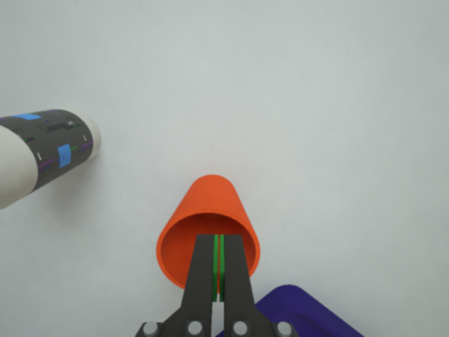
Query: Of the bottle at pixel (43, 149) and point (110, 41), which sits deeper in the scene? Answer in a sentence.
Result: Point (110, 41) is farther.
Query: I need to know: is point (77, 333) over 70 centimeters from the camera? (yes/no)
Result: no
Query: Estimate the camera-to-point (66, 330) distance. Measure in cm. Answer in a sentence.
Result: Its depth is about 29.5 centimeters.
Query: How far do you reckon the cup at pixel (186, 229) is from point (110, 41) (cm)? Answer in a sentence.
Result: The distance is about 16.4 centimeters.
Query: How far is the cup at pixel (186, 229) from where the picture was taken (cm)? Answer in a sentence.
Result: The depth is 20.7 centimeters.
